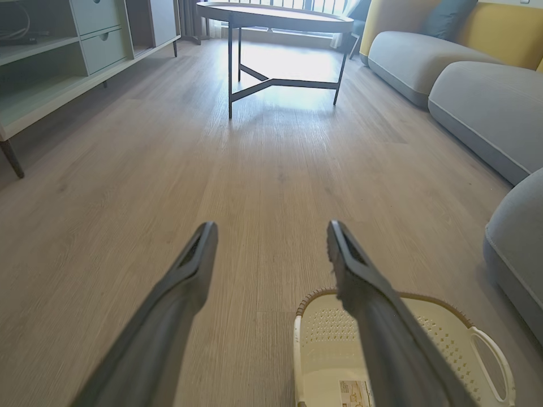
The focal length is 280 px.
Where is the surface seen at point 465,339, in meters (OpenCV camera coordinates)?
(0.314, 0.222, 0.436)

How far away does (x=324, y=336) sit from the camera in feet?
1.738

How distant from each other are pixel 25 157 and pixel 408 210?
1390 millimetres

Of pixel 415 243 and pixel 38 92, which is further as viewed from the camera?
pixel 38 92

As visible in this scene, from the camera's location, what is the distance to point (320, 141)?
4.172 feet

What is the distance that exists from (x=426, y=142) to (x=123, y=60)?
1.614m

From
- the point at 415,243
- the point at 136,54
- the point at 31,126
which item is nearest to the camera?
the point at 415,243

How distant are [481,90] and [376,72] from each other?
4.131 feet

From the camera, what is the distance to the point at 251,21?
3.739 feet

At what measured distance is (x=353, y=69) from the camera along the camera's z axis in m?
2.390

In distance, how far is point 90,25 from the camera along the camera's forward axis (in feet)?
3.737

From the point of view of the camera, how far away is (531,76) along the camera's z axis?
3.731 feet

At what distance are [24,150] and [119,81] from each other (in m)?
0.847

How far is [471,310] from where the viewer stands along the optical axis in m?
0.633

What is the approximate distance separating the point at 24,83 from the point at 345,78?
194.7cm

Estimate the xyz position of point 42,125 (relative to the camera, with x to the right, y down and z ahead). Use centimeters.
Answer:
(-101.9, -34.9, 122.5)

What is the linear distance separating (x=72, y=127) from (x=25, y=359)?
3.386 feet

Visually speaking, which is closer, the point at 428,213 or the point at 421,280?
the point at 421,280

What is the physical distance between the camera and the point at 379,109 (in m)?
1.653

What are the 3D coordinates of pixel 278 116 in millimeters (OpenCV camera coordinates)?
(36, -463, 1458)

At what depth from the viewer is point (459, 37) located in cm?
199.3

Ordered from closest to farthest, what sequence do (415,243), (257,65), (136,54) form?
(415,243), (136,54), (257,65)

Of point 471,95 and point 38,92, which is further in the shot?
point 471,95
